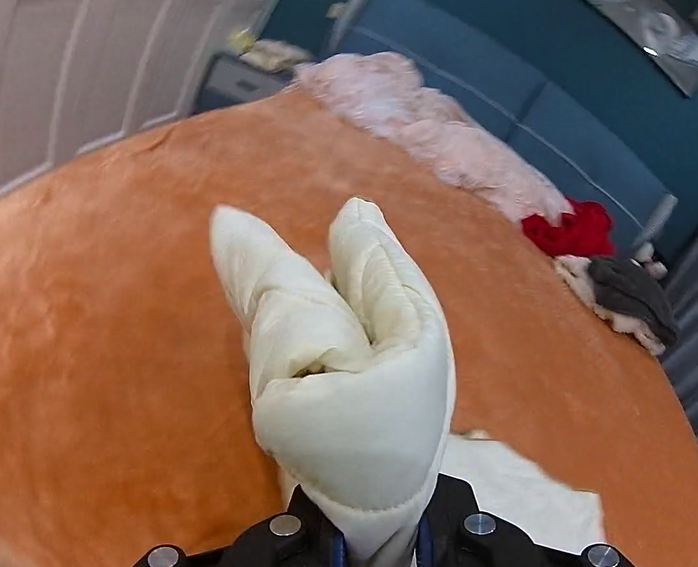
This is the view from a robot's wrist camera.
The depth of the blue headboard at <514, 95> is 165.3 centimeters.
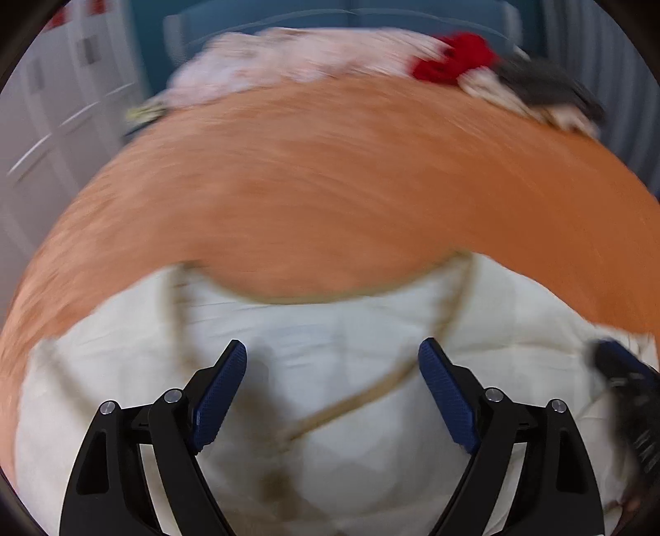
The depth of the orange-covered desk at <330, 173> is 23.8 centimeters.
